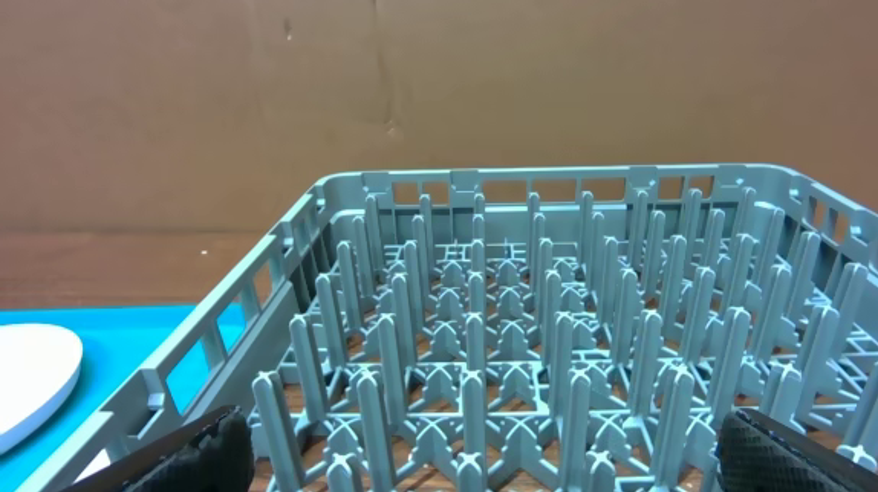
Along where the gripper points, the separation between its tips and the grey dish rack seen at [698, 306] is 23.2 cm.
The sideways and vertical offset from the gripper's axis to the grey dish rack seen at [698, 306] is 14.9 cm to the right and 11.0 cm down.
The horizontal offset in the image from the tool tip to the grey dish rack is 14.9 cm to the right.
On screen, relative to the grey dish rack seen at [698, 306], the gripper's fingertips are lower.
